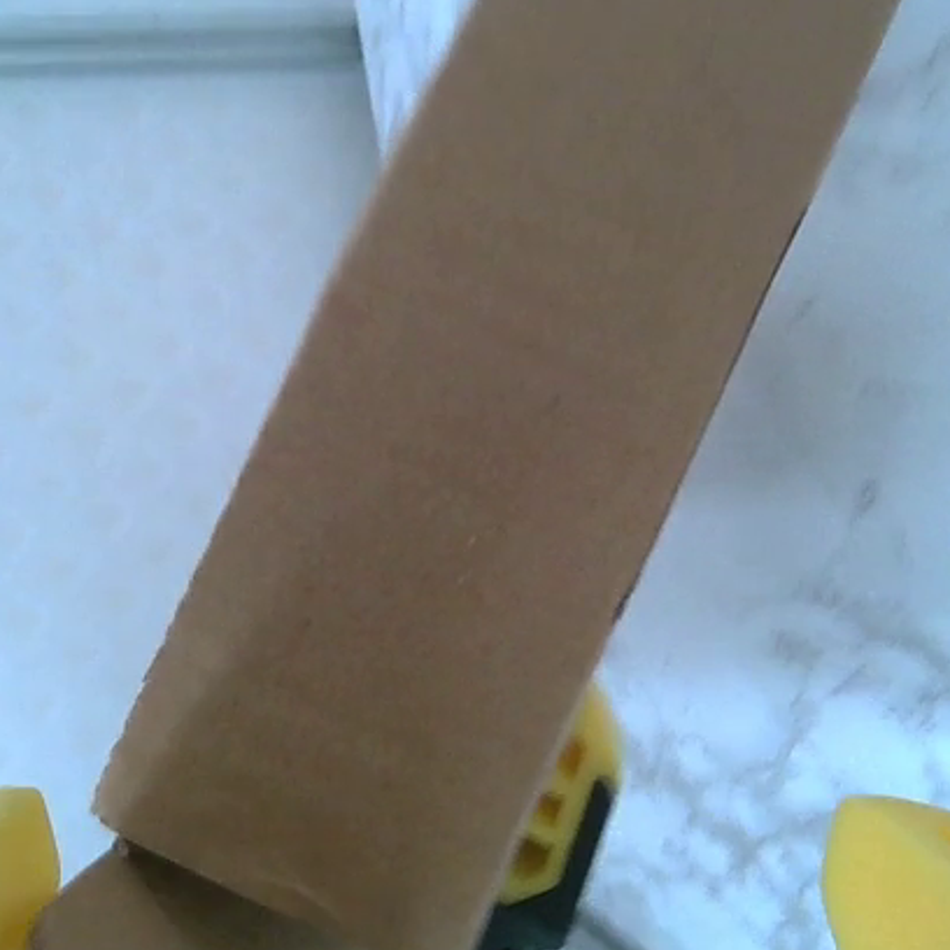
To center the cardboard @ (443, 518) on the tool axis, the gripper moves 0 millimeters to the right and 27 millimeters up.
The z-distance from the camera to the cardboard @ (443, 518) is 99 millimeters.
